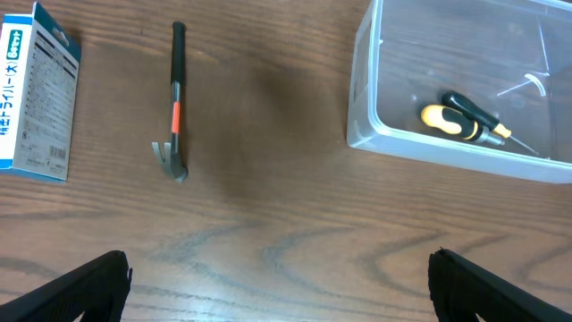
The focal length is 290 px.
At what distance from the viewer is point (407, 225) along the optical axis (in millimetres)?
339

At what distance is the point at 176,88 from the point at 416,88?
0.965ft

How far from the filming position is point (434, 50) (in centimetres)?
39.2

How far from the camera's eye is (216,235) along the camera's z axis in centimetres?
30.4

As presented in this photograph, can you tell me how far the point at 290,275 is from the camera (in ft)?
1.01

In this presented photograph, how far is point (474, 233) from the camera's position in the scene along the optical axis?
0.35m

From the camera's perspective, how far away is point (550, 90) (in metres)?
0.41

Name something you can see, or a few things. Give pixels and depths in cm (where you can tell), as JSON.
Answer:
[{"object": "blue-and-white box", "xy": [36, 93], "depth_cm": 24.7}, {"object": "container", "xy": [362, 111]}]

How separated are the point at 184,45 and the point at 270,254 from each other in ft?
0.85

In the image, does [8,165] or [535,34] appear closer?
[8,165]

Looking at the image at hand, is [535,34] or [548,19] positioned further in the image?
[535,34]

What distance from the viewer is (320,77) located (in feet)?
1.18

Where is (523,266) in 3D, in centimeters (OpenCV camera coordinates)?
(28.8, 12.9, 35.2)

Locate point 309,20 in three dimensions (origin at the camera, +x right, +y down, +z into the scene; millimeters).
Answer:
(28, -183, 374)

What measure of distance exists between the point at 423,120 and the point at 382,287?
20.1 centimetres

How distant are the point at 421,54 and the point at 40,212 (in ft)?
1.56

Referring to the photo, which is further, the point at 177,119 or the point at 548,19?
the point at 548,19

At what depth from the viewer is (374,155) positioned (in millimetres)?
350
